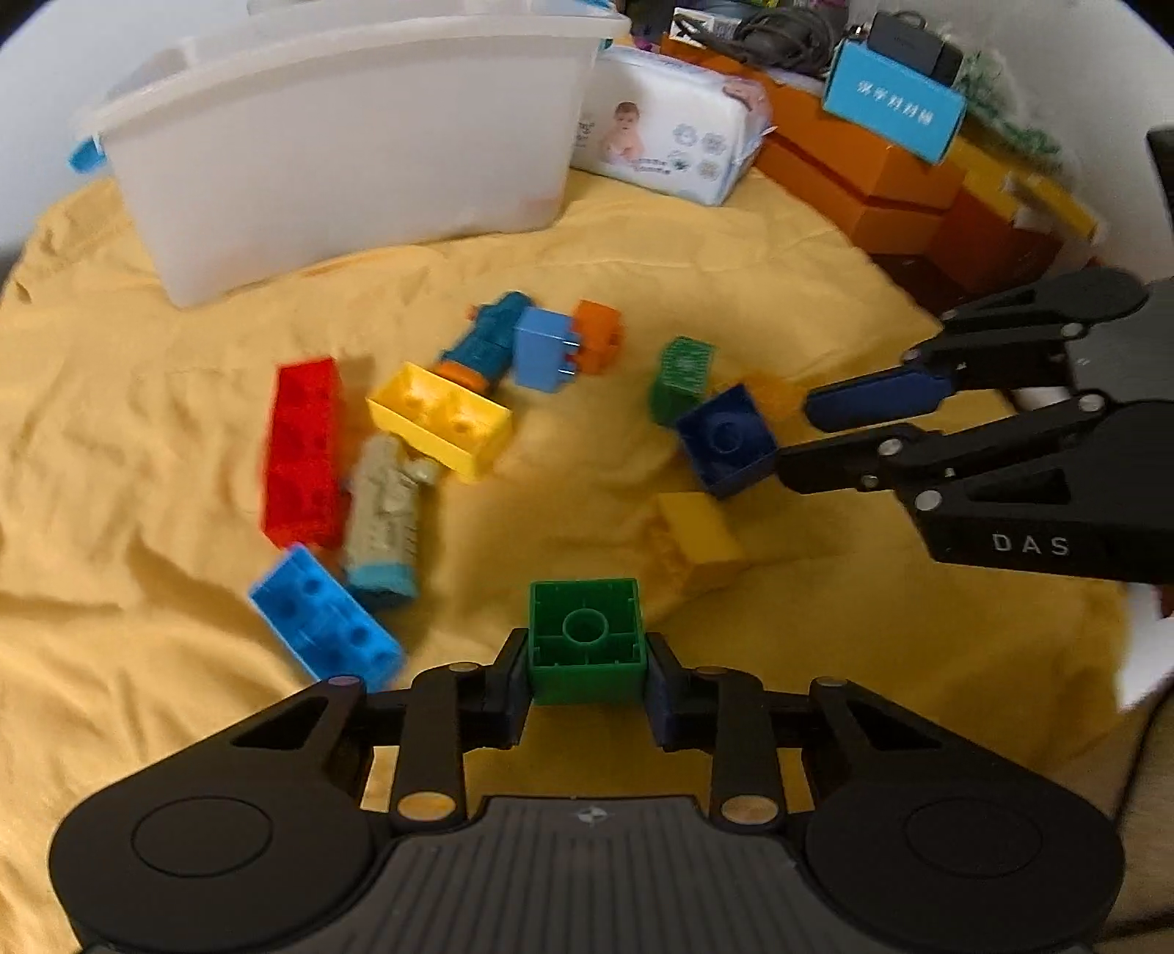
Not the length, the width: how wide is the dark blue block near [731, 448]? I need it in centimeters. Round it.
3
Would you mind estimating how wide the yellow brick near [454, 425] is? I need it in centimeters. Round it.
3
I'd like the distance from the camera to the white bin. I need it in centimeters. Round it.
18
